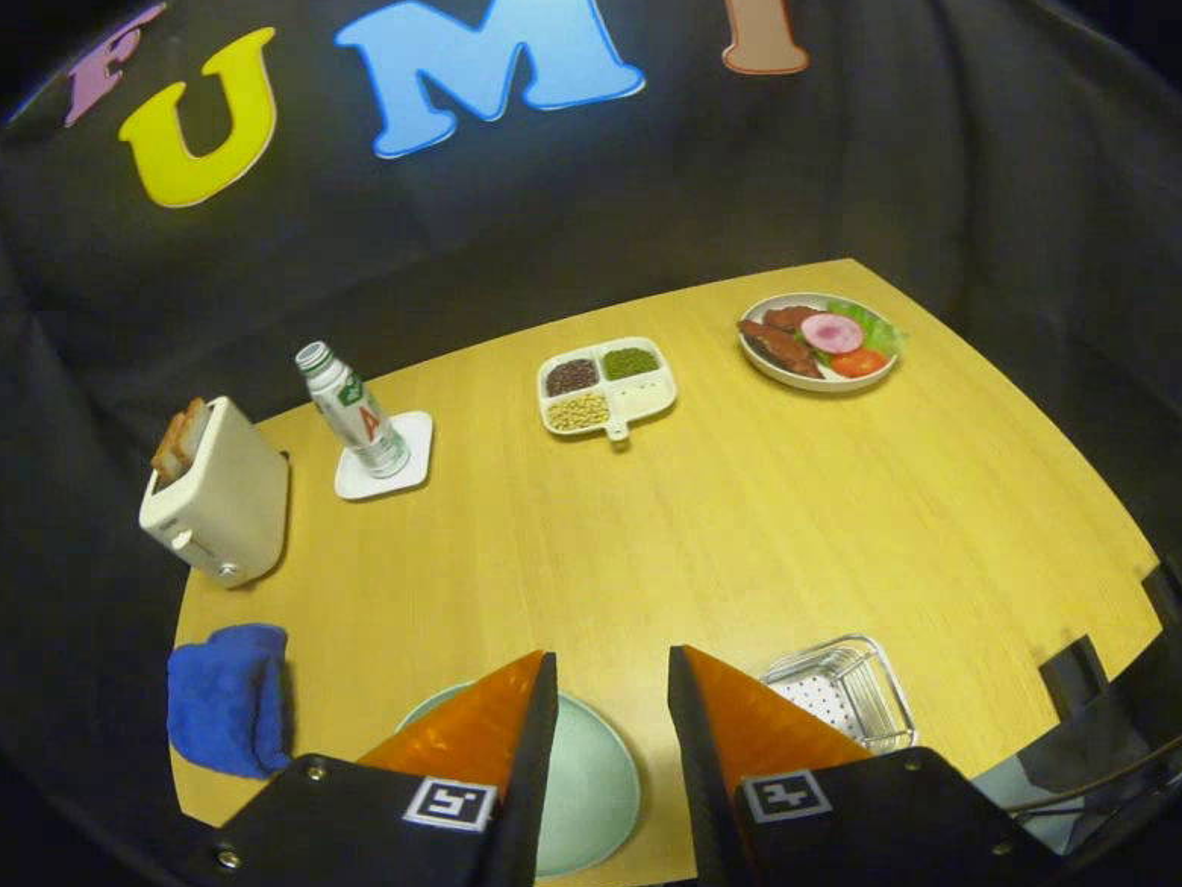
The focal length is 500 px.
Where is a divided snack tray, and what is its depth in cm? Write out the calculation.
Location: (637, 396)
Opposite edges: (540, 408), (674, 376)
Size in pixels = sqrt((674 - 540)^2 + (408 - 376)^2) = 138 px
Real size: about 17.0 cm
Distance = focal length * real size / size in pixels = 500 * 17.0 / 138 = 61.6 cm
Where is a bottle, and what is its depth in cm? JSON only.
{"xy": [340, 393], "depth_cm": 46.2}
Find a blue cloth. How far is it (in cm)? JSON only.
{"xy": [226, 692], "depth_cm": 29.5}
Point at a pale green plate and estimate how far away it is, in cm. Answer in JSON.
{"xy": [590, 813], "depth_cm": 26.7}
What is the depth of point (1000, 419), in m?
0.453
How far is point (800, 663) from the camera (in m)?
0.325
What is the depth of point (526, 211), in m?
0.574
